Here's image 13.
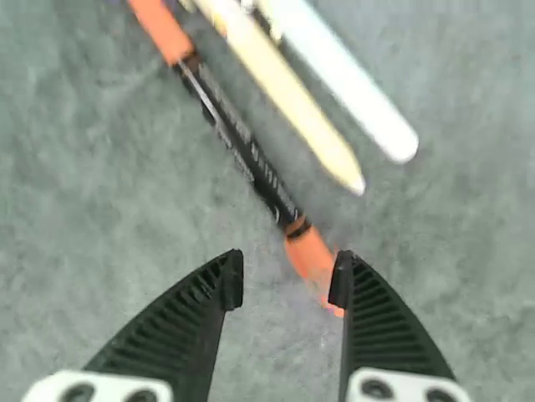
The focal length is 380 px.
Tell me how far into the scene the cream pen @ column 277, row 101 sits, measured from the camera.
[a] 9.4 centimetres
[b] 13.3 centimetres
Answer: b
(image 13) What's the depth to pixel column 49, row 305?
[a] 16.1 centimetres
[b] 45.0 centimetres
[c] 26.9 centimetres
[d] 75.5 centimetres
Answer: a
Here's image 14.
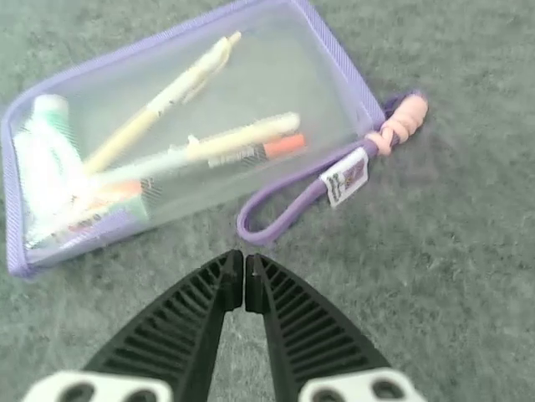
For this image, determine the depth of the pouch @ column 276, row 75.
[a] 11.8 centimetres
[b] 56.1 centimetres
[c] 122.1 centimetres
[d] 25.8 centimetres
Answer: d
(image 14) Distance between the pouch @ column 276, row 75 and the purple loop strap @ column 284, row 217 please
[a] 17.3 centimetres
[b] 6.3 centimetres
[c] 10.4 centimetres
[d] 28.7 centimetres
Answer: c
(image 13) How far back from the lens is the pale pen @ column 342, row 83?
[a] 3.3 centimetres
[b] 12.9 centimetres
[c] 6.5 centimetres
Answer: b
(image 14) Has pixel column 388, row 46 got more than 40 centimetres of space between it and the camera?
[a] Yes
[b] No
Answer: b
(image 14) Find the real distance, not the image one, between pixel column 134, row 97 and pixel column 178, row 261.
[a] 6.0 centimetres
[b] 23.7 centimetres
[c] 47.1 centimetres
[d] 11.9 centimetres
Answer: d
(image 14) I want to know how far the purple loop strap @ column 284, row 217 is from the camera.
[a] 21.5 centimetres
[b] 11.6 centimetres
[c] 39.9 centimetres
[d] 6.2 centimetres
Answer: a
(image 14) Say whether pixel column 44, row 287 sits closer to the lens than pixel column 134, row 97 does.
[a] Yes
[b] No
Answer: a
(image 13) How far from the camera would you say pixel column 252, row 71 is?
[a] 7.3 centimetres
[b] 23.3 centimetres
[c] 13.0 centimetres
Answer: c
